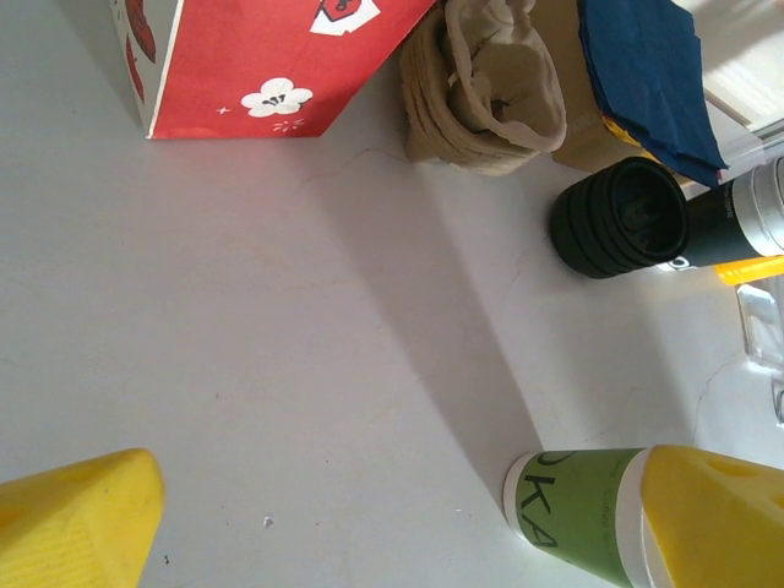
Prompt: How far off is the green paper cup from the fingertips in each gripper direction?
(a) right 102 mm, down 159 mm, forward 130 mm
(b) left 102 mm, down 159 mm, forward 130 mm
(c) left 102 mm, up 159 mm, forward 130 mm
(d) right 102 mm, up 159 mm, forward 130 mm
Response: a

